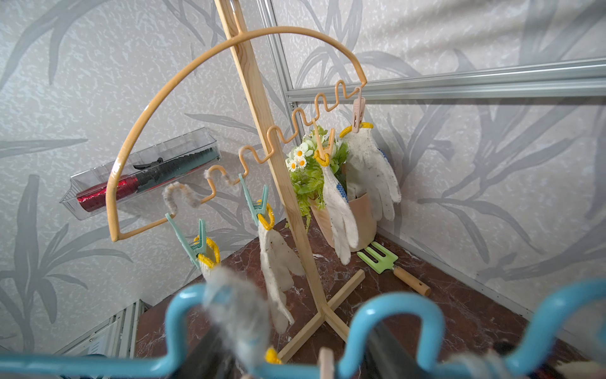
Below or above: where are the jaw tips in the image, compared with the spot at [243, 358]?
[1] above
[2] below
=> 1
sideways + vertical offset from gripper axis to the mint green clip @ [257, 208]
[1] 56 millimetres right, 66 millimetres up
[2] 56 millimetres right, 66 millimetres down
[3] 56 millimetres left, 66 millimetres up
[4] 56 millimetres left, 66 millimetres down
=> 4
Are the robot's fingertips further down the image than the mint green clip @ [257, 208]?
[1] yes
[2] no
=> 1
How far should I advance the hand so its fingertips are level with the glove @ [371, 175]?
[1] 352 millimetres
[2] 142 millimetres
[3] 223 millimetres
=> 1
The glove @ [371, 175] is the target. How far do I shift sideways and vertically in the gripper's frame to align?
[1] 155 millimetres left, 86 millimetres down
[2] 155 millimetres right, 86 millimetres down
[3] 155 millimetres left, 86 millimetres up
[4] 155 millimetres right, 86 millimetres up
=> 2
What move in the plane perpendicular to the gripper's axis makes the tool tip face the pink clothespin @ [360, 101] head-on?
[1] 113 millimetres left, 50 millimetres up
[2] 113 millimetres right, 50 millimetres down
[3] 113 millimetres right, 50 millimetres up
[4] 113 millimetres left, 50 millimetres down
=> 3
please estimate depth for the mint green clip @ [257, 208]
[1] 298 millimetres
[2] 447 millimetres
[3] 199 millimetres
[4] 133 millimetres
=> 1
